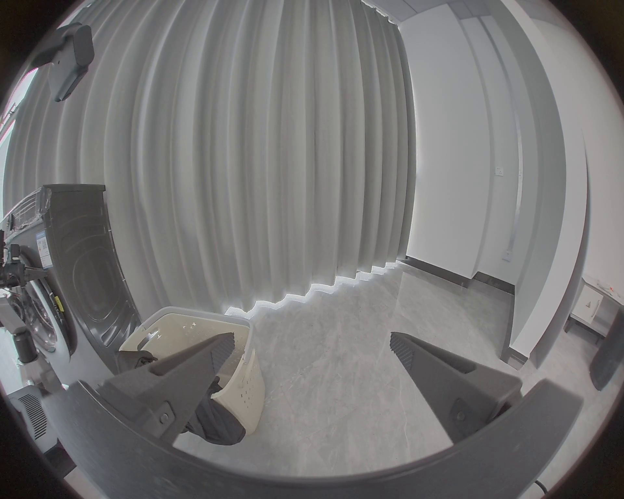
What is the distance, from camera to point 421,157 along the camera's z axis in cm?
134.5

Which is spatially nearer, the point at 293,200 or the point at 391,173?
the point at 293,200

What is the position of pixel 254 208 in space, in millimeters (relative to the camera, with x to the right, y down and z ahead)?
(-316, -226, 880)

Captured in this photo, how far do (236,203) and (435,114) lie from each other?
184.8 centimetres

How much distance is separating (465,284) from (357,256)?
3.439 feet

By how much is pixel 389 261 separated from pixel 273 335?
131.8 cm

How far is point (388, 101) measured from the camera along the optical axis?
1.052 metres

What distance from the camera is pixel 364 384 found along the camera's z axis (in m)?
0.554

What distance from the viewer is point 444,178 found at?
120.7 centimetres

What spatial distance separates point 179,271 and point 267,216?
0.568m

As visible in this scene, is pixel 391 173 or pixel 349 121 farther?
pixel 391 173

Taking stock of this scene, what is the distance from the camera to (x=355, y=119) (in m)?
0.970

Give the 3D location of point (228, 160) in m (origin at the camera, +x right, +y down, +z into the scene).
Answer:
(-0.397, -0.421, 0.694)

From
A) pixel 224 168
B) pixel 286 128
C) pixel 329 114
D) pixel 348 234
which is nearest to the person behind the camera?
pixel 224 168

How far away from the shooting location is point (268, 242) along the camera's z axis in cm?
93.1

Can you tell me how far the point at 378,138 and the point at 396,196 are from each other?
1.783 feet

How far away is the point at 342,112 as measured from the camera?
902mm

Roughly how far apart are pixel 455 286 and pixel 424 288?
33.8cm

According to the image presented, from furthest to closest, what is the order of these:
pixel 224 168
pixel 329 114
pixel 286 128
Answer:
pixel 329 114 → pixel 286 128 → pixel 224 168

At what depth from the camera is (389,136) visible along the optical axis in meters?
1.149

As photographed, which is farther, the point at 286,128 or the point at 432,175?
the point at 432,175

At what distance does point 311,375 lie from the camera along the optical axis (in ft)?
1.995

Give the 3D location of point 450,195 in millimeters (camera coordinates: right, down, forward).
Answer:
(1213, -474, 1187)
